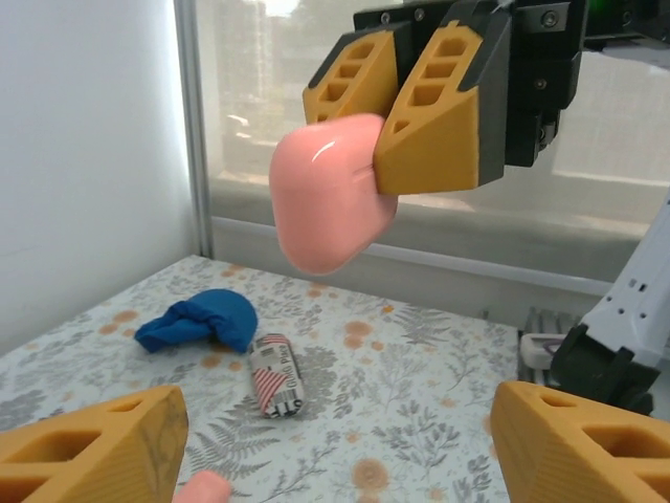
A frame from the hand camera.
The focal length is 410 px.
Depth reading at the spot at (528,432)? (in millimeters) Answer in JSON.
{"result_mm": 78}
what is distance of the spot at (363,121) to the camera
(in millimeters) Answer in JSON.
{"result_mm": 129}
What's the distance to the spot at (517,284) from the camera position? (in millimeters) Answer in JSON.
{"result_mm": 808}
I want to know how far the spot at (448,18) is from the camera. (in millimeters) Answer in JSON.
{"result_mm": 152}
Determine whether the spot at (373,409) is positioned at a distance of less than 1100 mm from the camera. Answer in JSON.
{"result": true}
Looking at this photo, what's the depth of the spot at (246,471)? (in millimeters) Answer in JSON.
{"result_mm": 438}
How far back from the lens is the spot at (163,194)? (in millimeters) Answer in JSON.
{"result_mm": 891}
